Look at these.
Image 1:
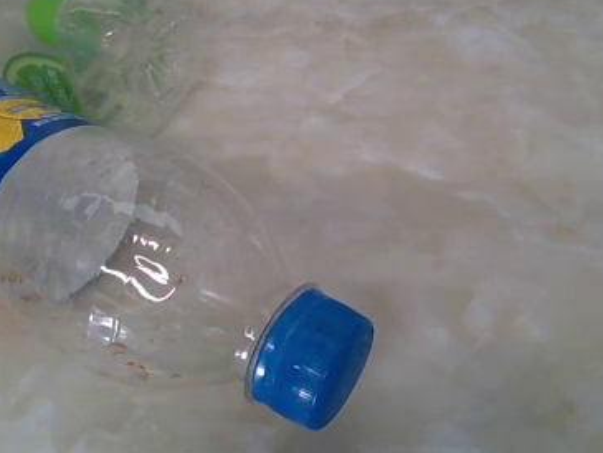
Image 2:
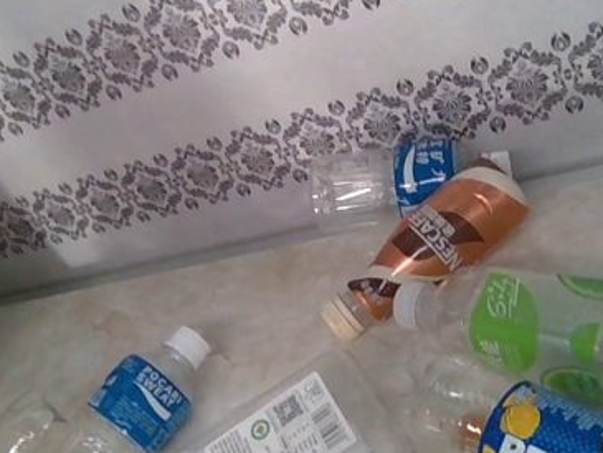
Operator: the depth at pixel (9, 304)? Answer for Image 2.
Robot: The camera sees pixel (9, 304) at a depth of 74.3 cm.
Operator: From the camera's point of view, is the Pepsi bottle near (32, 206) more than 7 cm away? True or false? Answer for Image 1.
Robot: True.
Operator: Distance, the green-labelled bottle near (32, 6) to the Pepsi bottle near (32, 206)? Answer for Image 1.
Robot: The actual distance between the green-labelled bottle near (32, 6) and the Pepsi bottle near (32, 206) is close to 9.5 cm.
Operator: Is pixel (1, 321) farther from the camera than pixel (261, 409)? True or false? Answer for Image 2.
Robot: True.
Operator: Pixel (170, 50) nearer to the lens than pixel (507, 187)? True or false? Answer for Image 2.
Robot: False.
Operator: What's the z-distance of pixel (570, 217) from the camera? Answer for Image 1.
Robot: The camera depth at pixel (570, 217) is 22.6 cm.
